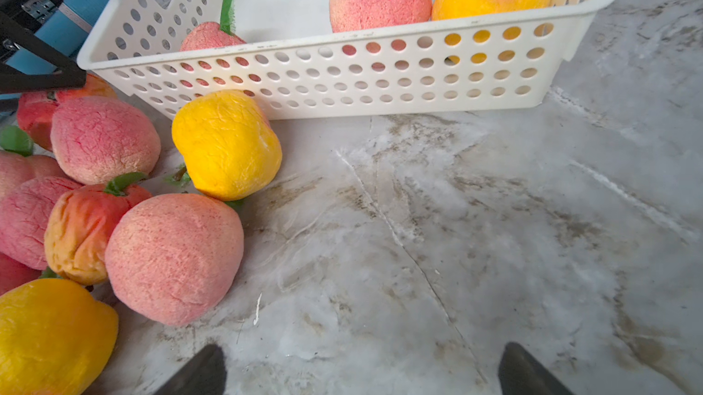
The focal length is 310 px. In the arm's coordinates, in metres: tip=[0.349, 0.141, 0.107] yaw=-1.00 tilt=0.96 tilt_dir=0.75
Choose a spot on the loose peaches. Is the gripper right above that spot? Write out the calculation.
Loose peaches: pixel (172, 254)
Where the gripper would land: (405, 359)
Gap right in the image ≈ -0.116 m
Gap up in the image ≈ 0.046 m
Image right, in the arm's axes = (cos(yaw), sin(yaw)) = (cos(-1.00), sin(-1.00)) = (0.540, -0.841)
Image up, in the arm's axes = (-sin(yaw), cos(yaw)) = (0.841, 0.540)
Move = gap right × image right + gap up × image up = -0.116 × (0.540, -0.841) + 0.046 × (0.841, 0.540) = (-0.024, 0.122) m
Target = tip + move = (0.349, 0.141) + (-0.024, 0.122) = (0.325, 0.263) m
Distance to move = √((-0.024)² + 0.122²) = 0.124 m
Lined up (within 0.02 m)? 0.124 ≥ 0.02, so no
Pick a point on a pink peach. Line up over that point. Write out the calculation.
Pink peach: pixel (209, 38)
Where the gripper would land: (405, 359)
Gap right in the image ≈ -0.131 m
Gap up in the image ≈ 0.204 m
Image right, in the arm's axes = (cos(yaw), sin(yaw)) = (cos(-1.00), sin(-1.00)) = (0.540, -0.841)
Image up, in the arm's axes = (-sin(yaw), cos(yaw)) = (0.841, 0.540)
Move = gap right × image right + gap up × image up = -0.131 × (0.540, -0.841) + 0.204 × (0.841, 0.540) = (0.101, 0.220) m
Target = tip + move = (0.349, 0.141) + (0.101, 0.220) = (0.450, 0.361) m
Distance to move = √(0.101² + 0.220²) = 0.242 m
Already lined up (within 0.02 m)? 0.242 ≥ 0.02, so no
